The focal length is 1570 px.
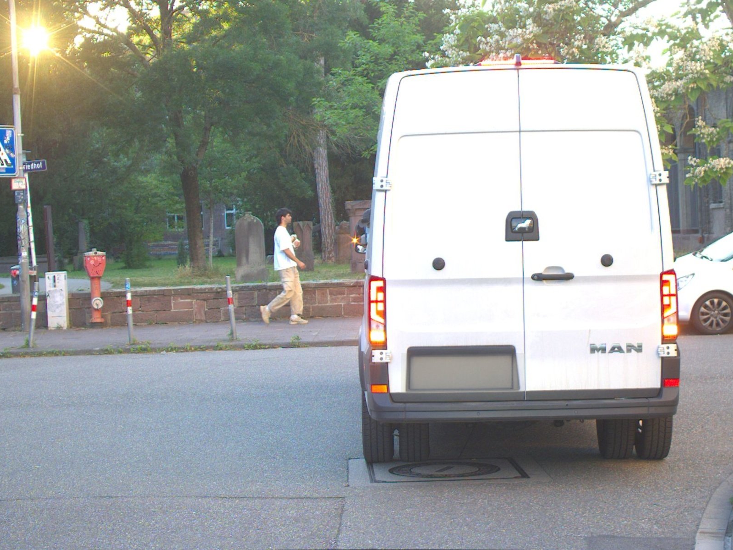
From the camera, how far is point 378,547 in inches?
313

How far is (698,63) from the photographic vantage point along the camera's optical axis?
73.8ft

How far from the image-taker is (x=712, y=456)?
10804 mm

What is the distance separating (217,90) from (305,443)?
2949cm

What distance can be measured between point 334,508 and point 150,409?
5.58 metres

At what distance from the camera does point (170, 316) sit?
26019 millimetres

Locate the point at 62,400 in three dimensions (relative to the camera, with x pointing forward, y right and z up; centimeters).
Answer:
(1544, -298, -122)

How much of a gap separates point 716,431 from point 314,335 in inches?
460

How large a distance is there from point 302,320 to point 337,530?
56.5 ft

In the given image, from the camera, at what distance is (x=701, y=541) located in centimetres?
808

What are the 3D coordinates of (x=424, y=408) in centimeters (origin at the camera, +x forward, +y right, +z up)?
(943, 35, -80)

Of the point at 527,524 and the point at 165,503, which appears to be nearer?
the point at 527,524

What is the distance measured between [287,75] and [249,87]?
121cm

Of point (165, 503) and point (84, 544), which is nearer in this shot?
point (84, 544)

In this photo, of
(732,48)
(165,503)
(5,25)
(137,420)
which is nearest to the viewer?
(165,503)

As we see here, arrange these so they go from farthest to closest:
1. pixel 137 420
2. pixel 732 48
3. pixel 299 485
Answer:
pixel 732 48
pixel 137 420
pixel 299 485

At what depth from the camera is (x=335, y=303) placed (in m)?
25.9

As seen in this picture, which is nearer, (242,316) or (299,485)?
(299,485)

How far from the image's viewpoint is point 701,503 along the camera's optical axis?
9.05 meters

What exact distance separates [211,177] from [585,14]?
2482 cm

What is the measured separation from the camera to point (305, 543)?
7.98 metres

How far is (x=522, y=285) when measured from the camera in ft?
30.6

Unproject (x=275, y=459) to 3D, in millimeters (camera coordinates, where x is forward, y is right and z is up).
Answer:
(10842, -630, -1262)
